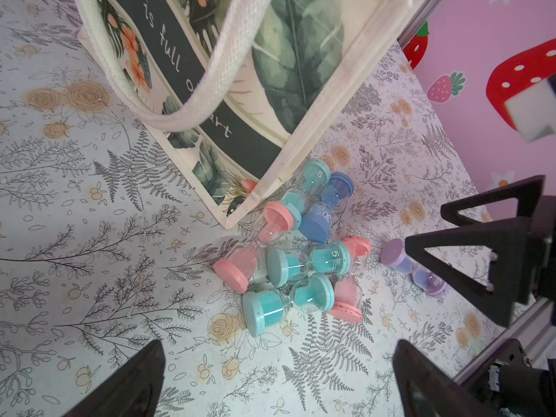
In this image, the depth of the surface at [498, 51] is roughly 53.8 centimetres.
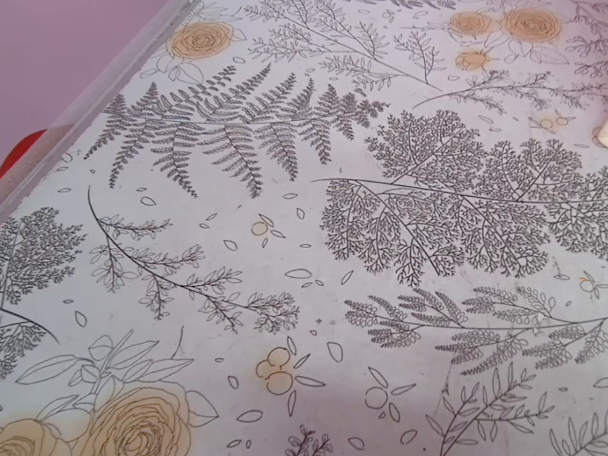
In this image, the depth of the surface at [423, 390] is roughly 16.7 centimetres.
